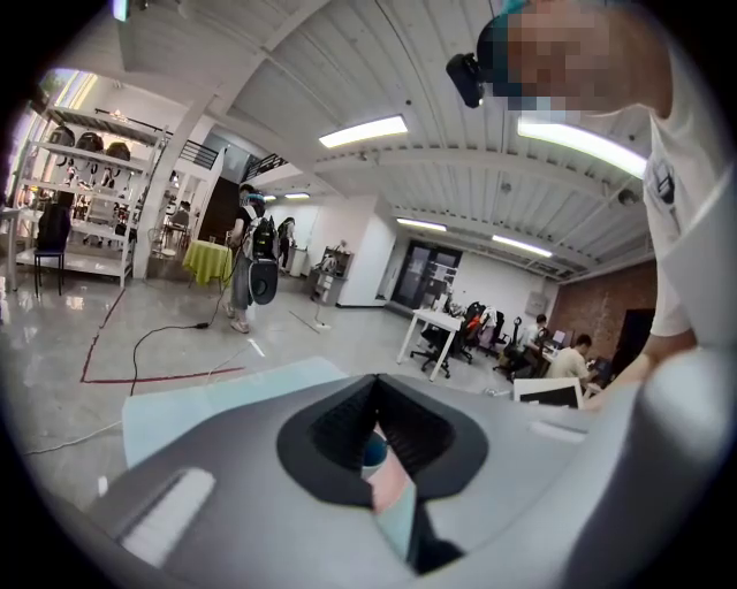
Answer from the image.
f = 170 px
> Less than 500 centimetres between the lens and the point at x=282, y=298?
yes
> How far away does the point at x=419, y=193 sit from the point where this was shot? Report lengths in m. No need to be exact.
Roughly 3.18 metres from the viewpoint.
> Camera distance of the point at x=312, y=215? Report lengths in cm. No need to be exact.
Maybe 461 centimetres.
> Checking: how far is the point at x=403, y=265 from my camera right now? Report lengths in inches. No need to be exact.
Maybe 205 inches.
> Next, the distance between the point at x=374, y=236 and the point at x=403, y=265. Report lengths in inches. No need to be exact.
Roughly 60 inches in a straight line.
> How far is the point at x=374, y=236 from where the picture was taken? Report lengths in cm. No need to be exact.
Its depth is about 409 centimetres.
